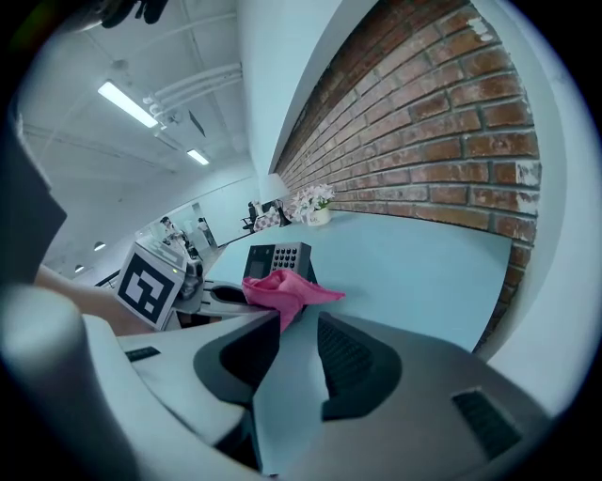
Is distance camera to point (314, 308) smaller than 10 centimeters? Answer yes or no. No
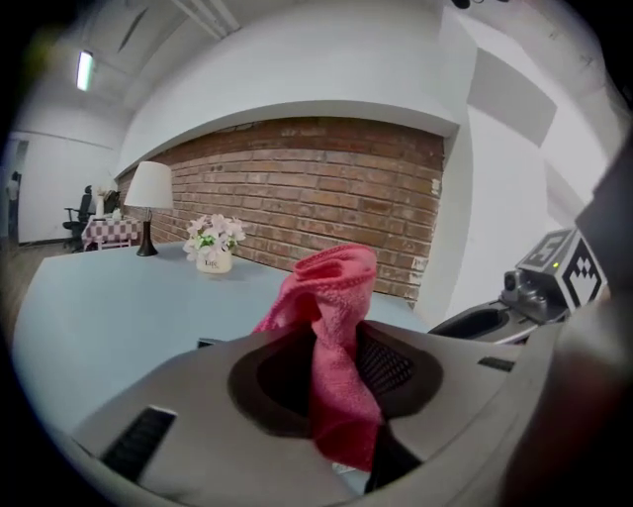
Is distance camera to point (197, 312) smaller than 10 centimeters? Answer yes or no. No
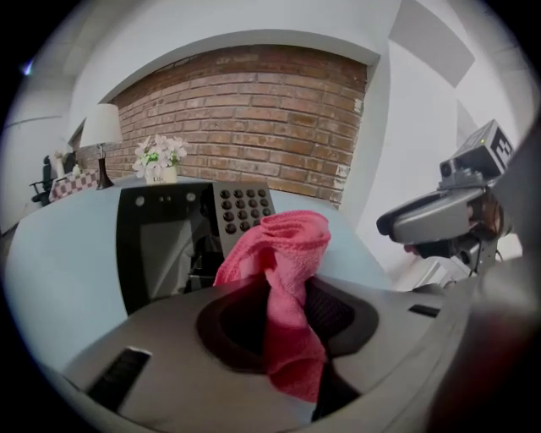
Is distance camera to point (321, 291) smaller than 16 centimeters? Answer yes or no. Yes
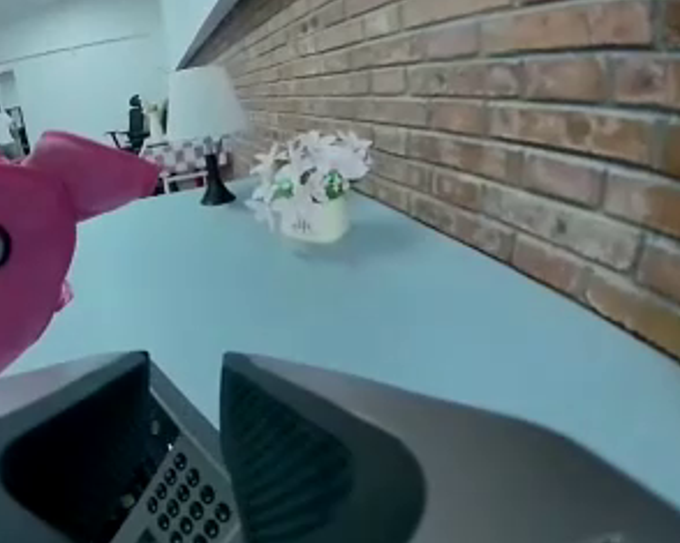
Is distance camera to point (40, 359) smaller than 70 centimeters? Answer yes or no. Yes
